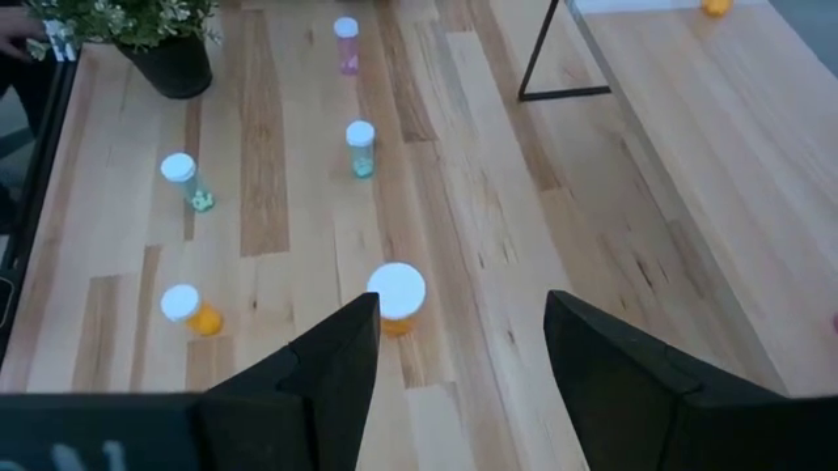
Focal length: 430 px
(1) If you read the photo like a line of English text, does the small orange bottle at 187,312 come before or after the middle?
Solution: before
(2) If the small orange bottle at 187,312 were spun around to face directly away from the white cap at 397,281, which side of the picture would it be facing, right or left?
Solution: left
